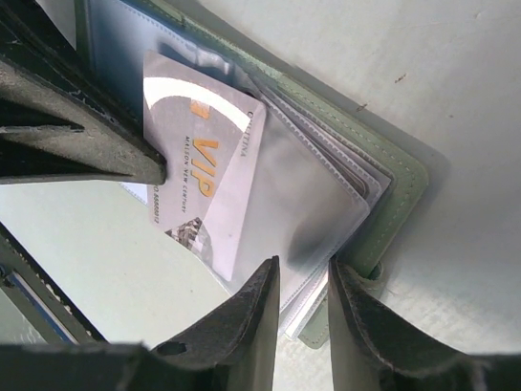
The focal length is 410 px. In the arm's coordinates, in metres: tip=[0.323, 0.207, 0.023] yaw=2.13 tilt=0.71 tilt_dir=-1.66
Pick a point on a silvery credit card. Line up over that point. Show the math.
Silvery credit card: at (185, 182)
Where the gripper would land: (307, 262)
Offset right in the image ≈ -0.058 m
Offset up in the image ≈ 0.019 m
Image right, in the arm's axes = (cos(yaw), sin(yaw)) = (cos(2.13), sin(2.13)) = (-0.531, 0.848)
Image up, in the arm's axes = (-sin(yaw), cos(yaw)) = (-0.848, -0.531)
Move = offset right * image right + offset up * image up = -0.058 * (-0.531, 0.848) + 0.019 * (-0.848, -0.531) = (0.015, -0.059) m
New position = tip + move = (0.323, 0.207) + (0.015, -0.059) = (0.338, 0.148) m
Length of the move = sqrt(0.015^2 + (-0.059)^2) = 0.061 m
Lined up before moving (within 0.02 m)? 0.061 >= 0.02, so no
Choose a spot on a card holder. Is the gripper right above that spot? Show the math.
Card holder: at (407, 182)
Where the gripper would land: (307, 262)
Offset right in the image ≈ 0.031 m
Offset up in the image ≈ 0.036 m
Image right, in the arm's axes = (cos(yaw), sin(yaw)) = (cos(2.13), sin(2.13)) = (-0.531, 0.848)
Image up, in the arm's axes = (-sin(yaw), cos(yaw)) = (-0.848, -0.531)
Move = offset right * image right + offset up * image up = 0.031 * (-0.531, 0.848) + 0.036 * (-0.848, -0.531) = (-0.047, 0.007) m
New position = tip + move = (0.323, 0.207) + (-0.047, 0.007) = (0.276, 0.214) m
Length of the move = sqrt((-0.047)^2 + 0.007^2) = 0.048 m
Lined up (within 0.02 m)? 0.048 >= 0.02, so no
